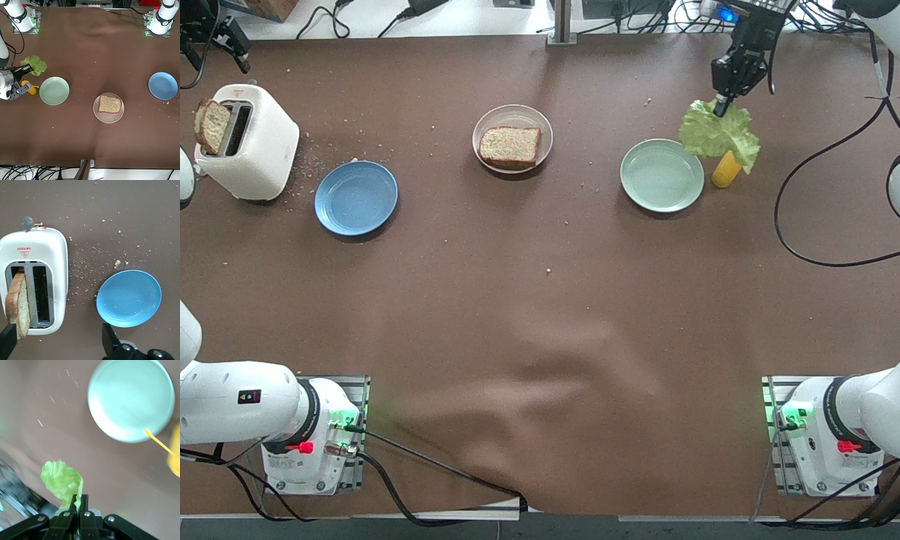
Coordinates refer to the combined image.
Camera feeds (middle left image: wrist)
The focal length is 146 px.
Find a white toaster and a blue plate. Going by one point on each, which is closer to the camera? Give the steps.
White toaster: at (54, 251), depth: about 26.1 cm
Blue plate: at (129, 297), depth: about 46.1 cm
Comparison: 26.1 < 46.1
Closer to the camera: white toaster
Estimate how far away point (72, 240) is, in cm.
41.1
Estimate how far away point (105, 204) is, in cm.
38.1
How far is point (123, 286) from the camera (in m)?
0.447
